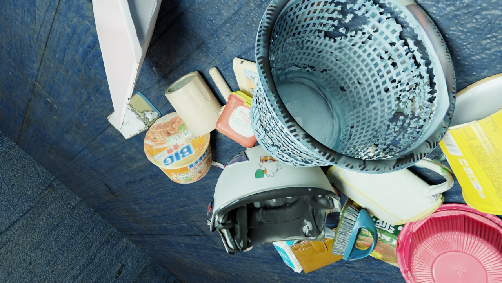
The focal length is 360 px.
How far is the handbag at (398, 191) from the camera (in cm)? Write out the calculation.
Edges: (331, 182), (451, 171)
Physical size across the line of sight ≈ 19.5 cm
Size in the image = √((451 - 331)² + (182 - 171)²) = 121 px
Distance = focal length × physical size / size in the image = 360 × 19.5 / 121 = 58.0 cm
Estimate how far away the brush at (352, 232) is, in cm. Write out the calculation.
Edges: (351, 205), (351, 260)
Physical size across the line of sight ≈ 10.2 cm
Size in the image = 260 - 205 = 55 px
Distance = focal length × physical size / size in the image = 360 × 10.2 / 55 = 66.8 cm
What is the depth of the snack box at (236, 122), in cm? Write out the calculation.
Edges: (240, 91), (240, 144)
Physical size across the line of sight ≈ 9.7 cm
Size in the image = 144 - 91 = 53 px
Distance = focal length × physical size / size in the image = 360 × 9.7 / 53 = 65.9 cm
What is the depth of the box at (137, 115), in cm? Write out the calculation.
Edges: (118, 131), (150, 101)
Physical size across the line of sight ≈ 11.5 cm
Size in the image = √((150 - 118)² + (131 - 101)²) = 44 px
Distance = focal length × physical size / size in the image = 360 × 11.5 / 44 = 94.1 cm
